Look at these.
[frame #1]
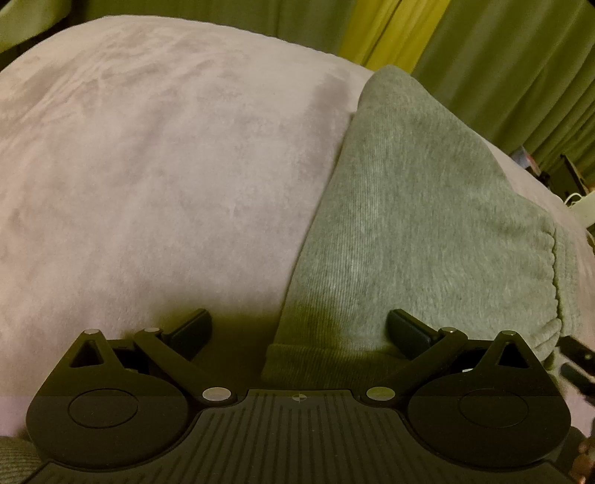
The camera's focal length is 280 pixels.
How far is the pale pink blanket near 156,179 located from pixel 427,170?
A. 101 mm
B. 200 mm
B

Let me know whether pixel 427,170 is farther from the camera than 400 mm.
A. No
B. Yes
A

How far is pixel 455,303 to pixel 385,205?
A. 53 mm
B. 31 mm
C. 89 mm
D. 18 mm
C

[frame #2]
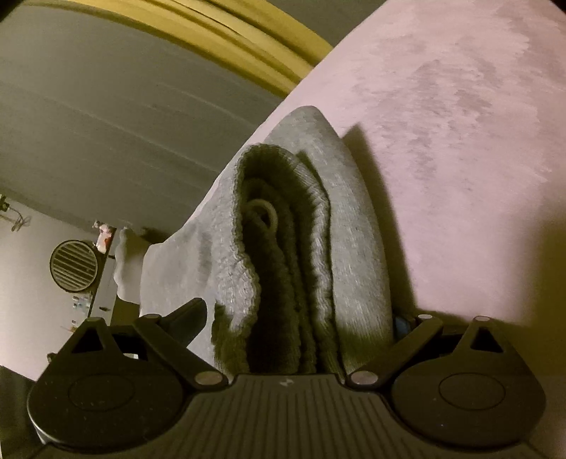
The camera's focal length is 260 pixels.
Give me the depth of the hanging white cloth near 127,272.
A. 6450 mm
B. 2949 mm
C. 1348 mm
C

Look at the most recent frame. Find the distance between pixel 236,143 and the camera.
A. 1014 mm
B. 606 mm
A

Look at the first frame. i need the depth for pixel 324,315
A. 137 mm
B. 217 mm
A

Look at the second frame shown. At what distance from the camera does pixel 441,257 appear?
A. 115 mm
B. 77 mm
A

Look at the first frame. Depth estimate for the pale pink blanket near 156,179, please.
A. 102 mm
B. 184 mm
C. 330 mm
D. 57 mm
B

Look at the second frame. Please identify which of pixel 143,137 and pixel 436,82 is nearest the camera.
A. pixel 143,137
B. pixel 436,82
B

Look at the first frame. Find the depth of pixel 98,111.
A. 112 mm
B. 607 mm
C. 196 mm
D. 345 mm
C

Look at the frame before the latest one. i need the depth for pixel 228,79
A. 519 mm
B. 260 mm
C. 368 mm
B

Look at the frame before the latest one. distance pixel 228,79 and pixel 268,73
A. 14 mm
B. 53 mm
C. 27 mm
B

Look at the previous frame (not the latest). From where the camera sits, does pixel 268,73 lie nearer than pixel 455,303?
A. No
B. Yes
A

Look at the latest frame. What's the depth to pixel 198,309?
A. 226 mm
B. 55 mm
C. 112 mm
C

